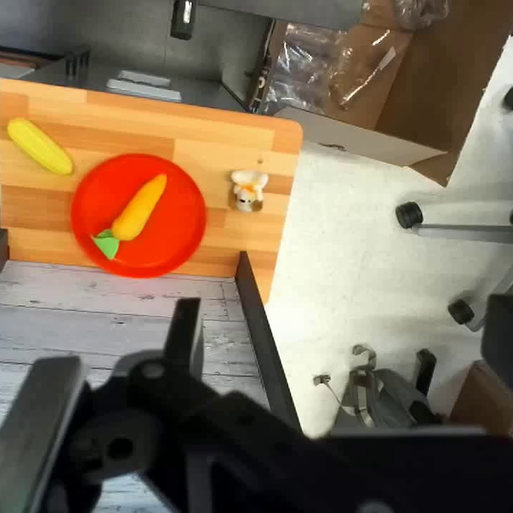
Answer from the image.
Operator: Compared to 5 in, is the red plate wider? (yes/no)
Robot: yes
Operator: how far the yellow toy corn at (x=40, y=147) from the toy carrot at (x=141, y=209)
Robot: about 5.6 in
